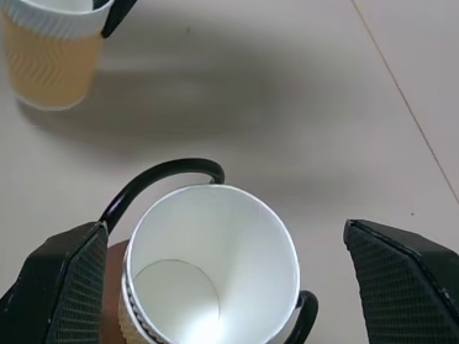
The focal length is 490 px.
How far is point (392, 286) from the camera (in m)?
0.08
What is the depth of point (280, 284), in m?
0.22
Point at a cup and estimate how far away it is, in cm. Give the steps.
Location: (53, 25)
Opposite edges: (4, 28), (109, 11)
Size in the image = √((109 - 4)² + (28 - 11)²) = 106 px
True size ≈ 6.1 cm
Distance from the camera = focal length × true size / size in the image = 490 × 6.1 / 106 = 28.2 cm
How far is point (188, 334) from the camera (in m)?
0.29
